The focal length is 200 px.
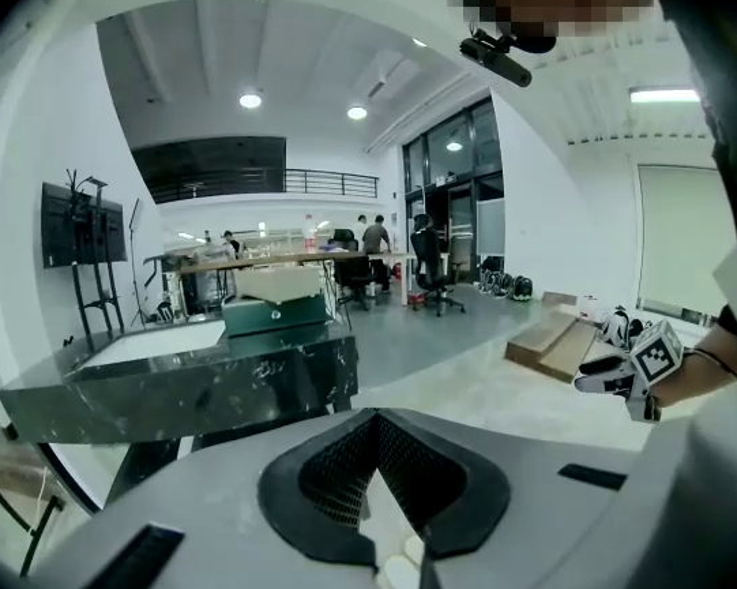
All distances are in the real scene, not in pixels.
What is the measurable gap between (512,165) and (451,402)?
4224 millimetres

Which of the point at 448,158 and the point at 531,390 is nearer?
the point at 531,390

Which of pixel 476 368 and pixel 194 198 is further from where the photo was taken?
pixel 194 198

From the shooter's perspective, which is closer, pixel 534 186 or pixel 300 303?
pixel 300 303

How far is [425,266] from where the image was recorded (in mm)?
2419

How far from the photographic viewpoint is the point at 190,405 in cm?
26.8

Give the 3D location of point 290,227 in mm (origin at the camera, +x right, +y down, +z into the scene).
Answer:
(-2311, -2032, 5839)

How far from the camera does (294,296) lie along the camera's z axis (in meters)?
0.431

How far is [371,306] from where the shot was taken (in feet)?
9.622

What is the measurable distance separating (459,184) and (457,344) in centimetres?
453.2

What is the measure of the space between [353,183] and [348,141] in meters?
1.481

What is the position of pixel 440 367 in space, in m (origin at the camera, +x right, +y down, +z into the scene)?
(0.487, 0.489, 1.288)

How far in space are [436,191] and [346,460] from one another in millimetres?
6028

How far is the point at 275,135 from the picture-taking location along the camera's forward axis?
198.73 inches

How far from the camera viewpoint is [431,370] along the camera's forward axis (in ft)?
4.082

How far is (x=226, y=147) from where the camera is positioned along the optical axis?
14.559 ft

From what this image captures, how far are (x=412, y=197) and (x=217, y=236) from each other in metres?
5.667

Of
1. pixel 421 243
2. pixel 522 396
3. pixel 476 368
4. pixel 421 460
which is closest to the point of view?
pixel 421 460

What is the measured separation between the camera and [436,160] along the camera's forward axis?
4.901 m

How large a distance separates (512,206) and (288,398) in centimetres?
446.4

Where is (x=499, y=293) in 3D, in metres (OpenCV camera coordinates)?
(2.361, -0.037, 3.346)

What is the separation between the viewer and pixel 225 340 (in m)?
0.390

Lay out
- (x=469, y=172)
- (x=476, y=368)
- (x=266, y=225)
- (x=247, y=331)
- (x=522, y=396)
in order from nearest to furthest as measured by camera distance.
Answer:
1. (x=247, y=331)
2. (x=522, y=396)
3. (x=476, y=368)
4. (x=469, y=172)
5. (x=266, y=225)
